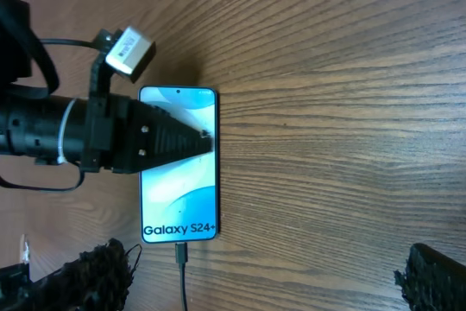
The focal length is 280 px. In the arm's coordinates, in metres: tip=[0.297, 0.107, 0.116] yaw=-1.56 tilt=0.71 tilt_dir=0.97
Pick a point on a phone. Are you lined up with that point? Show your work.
Phone: pixel (180, 184)
Going straight down, the gripper lands at: (377, 197)
Gap right in the picture: about -0.188 m
Gap up in the picture: about -0.005 m, after correcting for the viewing angle (in raw pixels, the point is above the landing spot)
Picture right, in the arm's axes = (cos(yaw), sin(yaw)) = (cos(-1.56), sin(-1.56)) = (0.011, -1.000)
Picture up, in the arm's axes = (-sin(yaw), cos(yaw)) = (1.000, 0.011)
Move = gap right * picture right + gap up * picture up = -0.188 * (0.011, -1.000) + (-0.005) * (1.000, 0.011) = (-0.007, 0.188) m
New position = tip + move = (0.297, 0.107) + (-0.007, 0.188) = (0.290, 0.295) m
Distance to move = sqrt((-0.007)^2 + 0.188^2) = 0.188 m
Lined up (within 0.02 m)? 0.188 >= 0.02, so no
